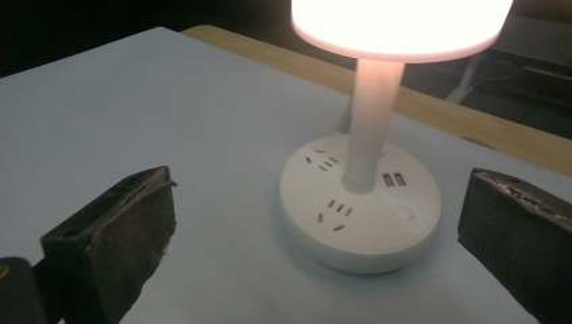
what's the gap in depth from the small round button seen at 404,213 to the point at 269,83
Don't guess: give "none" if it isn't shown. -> 19.2 centimetres more distance.
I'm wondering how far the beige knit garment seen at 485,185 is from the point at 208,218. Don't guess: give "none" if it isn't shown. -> none
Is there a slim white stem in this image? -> Yes.
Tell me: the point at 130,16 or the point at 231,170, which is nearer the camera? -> Pretty sure it's the point at 231,170.
